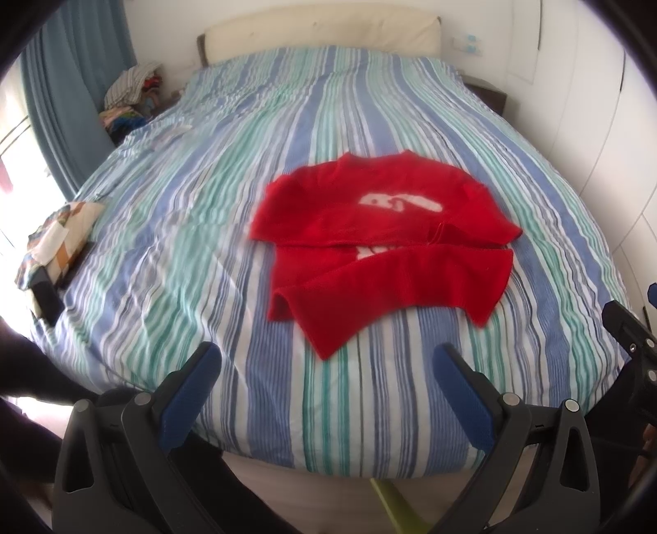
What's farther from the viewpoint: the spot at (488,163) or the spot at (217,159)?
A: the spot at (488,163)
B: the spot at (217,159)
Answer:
B
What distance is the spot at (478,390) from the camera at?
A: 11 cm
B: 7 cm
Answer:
B
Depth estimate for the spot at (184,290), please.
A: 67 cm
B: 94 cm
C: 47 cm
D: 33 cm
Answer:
D
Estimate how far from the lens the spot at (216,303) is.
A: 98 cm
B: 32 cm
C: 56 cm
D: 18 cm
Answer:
B
